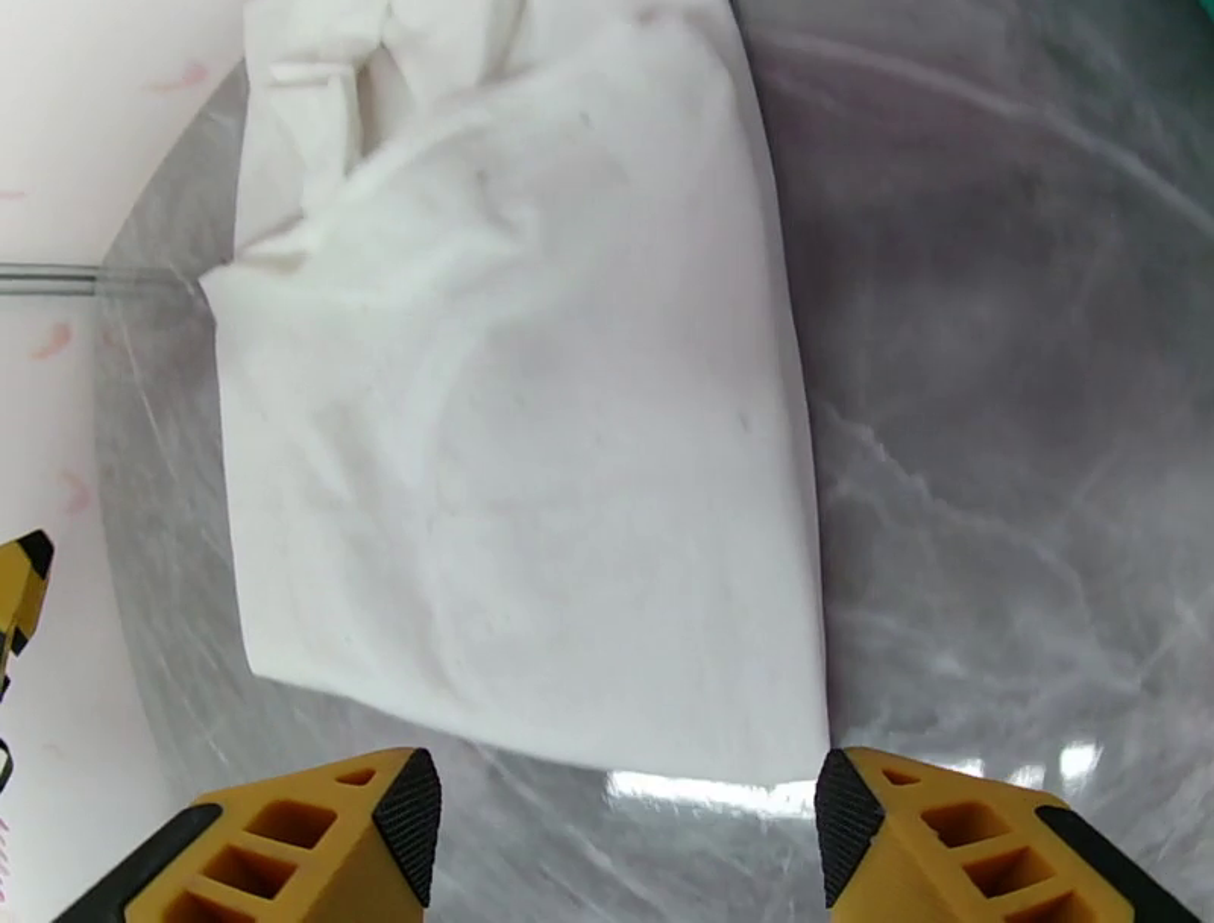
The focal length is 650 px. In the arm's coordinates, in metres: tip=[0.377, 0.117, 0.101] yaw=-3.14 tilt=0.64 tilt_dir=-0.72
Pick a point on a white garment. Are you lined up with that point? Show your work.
White garment: pixel (516, 430)
Where the gripper would land if lowered straight down: (784, 638)
Gap right in the image ~ -0.084 m
Gap up in the image ~ 0.052 m
Image right, in the arm's axes = (cos(yaw), sin(yaw)) = (cos(-3.14), sin(-3.14)) = (-1.000, -0.002)
Image up, in the arm's axes = (-sin(yaw), cos(yaw)) = (0.002, -1.000)
Move = gap right * image right + gap up * image up = -0.084 * (-1.000, -0.002) + 0.052 * (0.002, -1.000) = (0.084, -0.052) m
Target = tip + move = (0.377, 0.117) + (0.084, -0.052) = (0.461, 0.065) m
Length of the move = sqrt(0.084**2 + (-0.052)**2) = 0.099 m
Lined up (within 0.02 m)? 0.099 >= 0.02, so no
